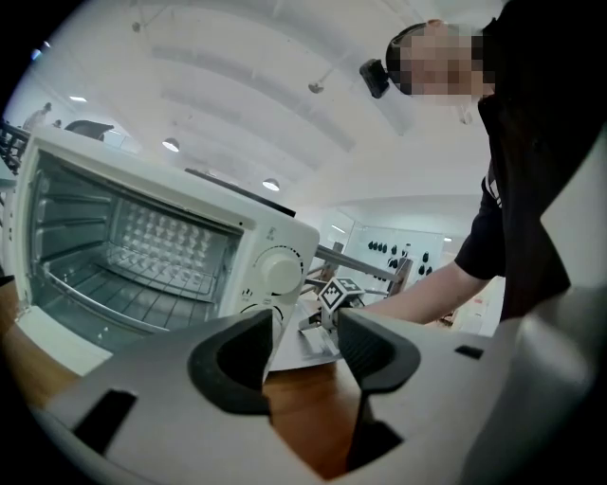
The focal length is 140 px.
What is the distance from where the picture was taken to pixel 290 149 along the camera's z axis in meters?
3.688

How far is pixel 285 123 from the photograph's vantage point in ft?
9.407

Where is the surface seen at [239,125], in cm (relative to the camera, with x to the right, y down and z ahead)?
(-176.0, -316.3, 308.3)

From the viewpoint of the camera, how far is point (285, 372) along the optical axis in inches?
8.81

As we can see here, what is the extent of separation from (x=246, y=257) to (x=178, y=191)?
81 millimetres

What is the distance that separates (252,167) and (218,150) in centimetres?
140.6

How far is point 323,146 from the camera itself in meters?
3.278

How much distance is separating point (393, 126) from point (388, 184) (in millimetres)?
1126

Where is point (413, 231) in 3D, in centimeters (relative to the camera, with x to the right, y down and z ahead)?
(283.5, -23.2, 314.1)

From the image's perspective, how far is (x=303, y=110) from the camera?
7.924 feet

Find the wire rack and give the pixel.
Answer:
(119, 296)

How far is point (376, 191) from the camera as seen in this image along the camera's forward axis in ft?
7.329

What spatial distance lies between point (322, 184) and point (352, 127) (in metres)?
1.648

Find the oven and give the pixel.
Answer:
(162, 238)

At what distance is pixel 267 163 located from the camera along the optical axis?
4.527m

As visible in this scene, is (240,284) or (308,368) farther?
(308,368)

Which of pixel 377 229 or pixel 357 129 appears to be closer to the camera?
pixel 357 129

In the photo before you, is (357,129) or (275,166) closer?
(357,129)

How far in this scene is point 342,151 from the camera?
3.211m
